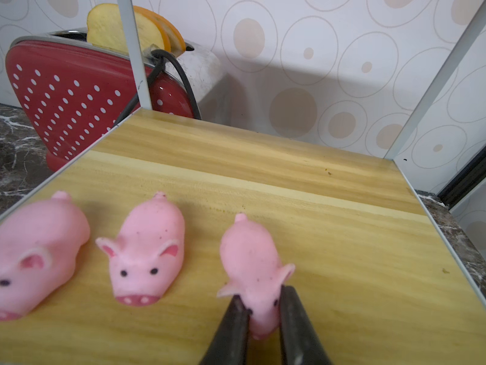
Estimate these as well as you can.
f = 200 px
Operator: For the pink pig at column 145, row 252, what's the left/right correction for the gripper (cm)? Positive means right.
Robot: -5.2
